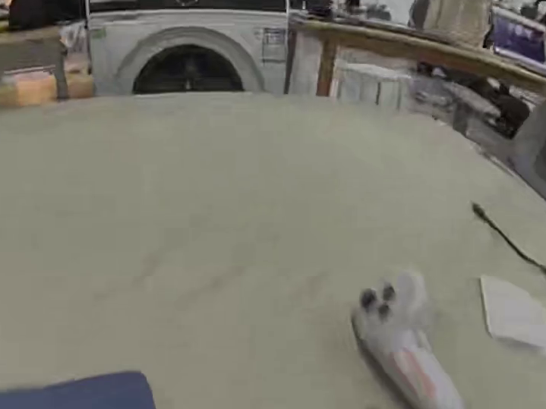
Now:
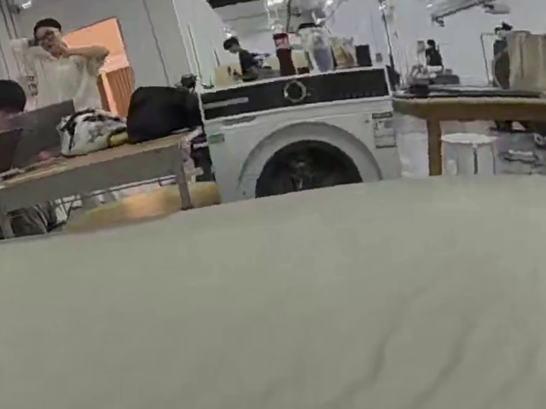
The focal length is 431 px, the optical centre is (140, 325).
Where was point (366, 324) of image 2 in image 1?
[163, 227]
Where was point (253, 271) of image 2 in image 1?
[81, 167]
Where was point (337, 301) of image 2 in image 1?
[146, 203]
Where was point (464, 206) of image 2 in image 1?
[321, 128]
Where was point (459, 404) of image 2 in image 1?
[223, 315]
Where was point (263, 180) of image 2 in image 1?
[142, 79]
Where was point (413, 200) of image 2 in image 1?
[270, 115]
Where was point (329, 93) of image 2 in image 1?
[222, 2]
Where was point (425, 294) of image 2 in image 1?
[238, 205]
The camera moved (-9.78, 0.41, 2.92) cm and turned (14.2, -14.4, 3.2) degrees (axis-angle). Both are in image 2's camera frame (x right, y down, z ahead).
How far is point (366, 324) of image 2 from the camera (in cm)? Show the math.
Same point in image 1: (163, 227)
Lens distortion: too large to triangulate
Depth: about 40.1 cm
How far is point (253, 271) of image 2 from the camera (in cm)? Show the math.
Same point in image 1: (81, 167)
Lens distortion: too large to triangulate
Depth: about 59.4 cm
